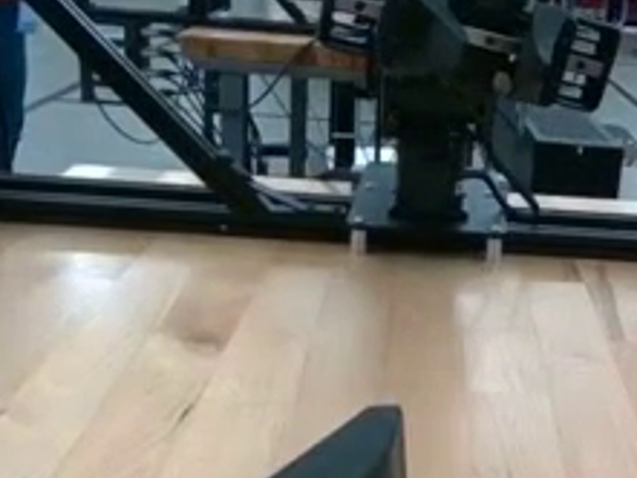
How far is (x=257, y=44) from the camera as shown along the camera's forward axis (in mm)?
2112

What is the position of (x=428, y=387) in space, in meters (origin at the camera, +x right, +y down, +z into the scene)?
(0.062, 0.084, 0.525)

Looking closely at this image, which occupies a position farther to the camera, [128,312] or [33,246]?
[33,246]

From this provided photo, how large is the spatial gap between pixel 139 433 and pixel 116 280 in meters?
0.21

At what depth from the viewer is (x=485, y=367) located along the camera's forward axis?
550 mm

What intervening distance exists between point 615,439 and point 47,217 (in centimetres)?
50.9

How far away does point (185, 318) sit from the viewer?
0.62m

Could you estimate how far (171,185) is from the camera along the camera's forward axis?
84.1cm

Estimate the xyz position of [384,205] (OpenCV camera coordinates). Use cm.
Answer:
(5.7, -2.7, 78.3)

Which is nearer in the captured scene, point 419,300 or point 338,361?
point 338,361

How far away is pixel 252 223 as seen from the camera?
78.3cm

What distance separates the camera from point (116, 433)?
1.570 feet

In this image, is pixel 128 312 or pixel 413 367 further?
pixel 128 312

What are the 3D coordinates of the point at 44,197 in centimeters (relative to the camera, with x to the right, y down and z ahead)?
(-21.0, -3.1, 80.3)

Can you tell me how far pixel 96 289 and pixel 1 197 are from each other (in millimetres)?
185

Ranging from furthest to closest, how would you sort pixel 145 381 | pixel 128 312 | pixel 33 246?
pixel 33 246, pixel 128 312, pixel 145 381

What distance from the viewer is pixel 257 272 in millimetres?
701

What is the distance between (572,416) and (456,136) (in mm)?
304

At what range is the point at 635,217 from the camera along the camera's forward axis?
2.600ft

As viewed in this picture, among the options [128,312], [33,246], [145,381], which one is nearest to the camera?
[145,381]

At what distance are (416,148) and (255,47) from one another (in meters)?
1.43

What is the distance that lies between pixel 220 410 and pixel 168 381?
0.151 ft

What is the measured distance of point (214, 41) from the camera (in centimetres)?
213.2
